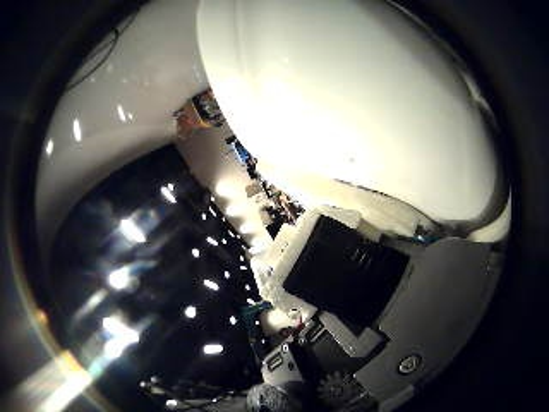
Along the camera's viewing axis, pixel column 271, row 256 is 16.8 inches out.
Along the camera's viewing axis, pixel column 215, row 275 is 149.5 inches out.
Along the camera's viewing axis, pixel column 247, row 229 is 269.7 inches out.
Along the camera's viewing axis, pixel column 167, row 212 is 120.8 inches out.
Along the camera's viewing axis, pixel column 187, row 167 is 188.7 inches out.
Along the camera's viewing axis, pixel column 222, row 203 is 235.2 inches out.
